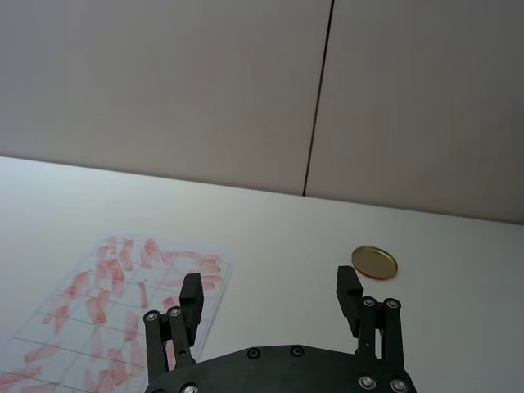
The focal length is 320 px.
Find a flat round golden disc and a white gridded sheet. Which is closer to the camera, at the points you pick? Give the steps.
Flat round golden disc: pixel (374, 260), depth ≈ 45.9 cm
White gridded sheet: pixel (124, 304), depth ≈ 38.5 cm
Comparison: 38.5 < 45.9
Answer: white gridded sheet
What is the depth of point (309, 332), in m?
0.371
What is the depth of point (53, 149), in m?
0.631
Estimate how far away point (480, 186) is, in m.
0.533
